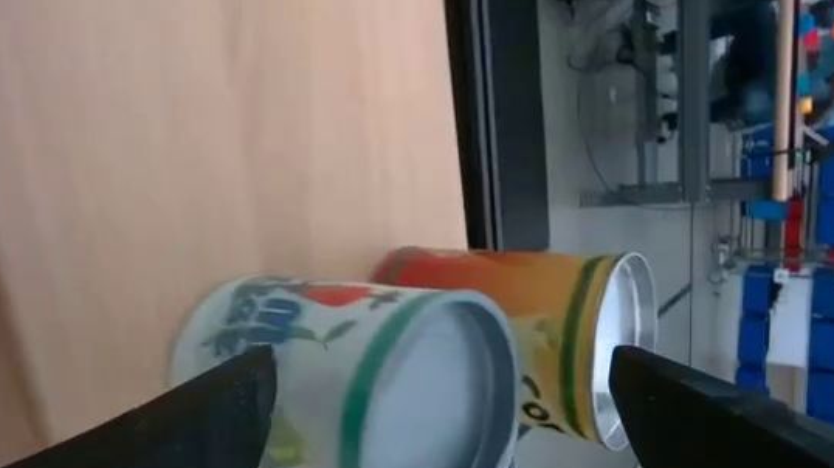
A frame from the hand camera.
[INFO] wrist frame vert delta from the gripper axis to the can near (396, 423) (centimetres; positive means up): -2
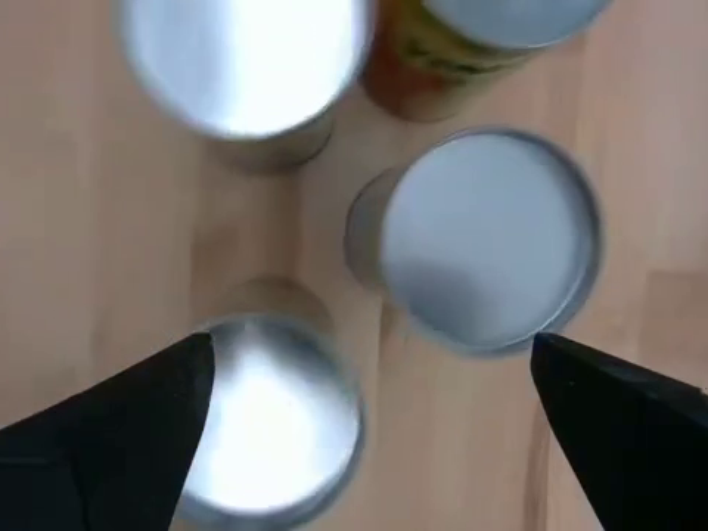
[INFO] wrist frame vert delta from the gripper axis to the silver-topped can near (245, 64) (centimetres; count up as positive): 6
